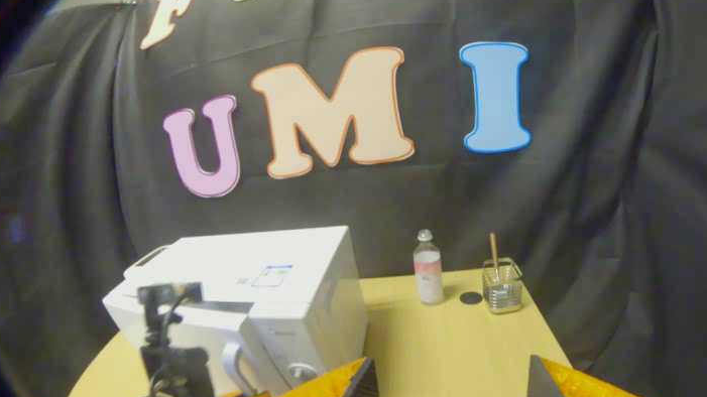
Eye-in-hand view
**Question:** distance camera the point at (231, 343)
Measure in m. Just the number.
**Answer:** 0.341

**Question:** Can you tell me whether the point at (605, 118) or the point at (702, 99) is closer to the camera?
**Answer:** point at (702, 99)

**Question:** What's the camera's distance to the point at (260, 46)? Measure in m. Just the number.
**Answer:** 0.715

**Question:** In three-dimensional space, how far apart are the point at (605, 118) and the point at (231, 343)? Measure in m. Just the number.
**Answer:** 0.897

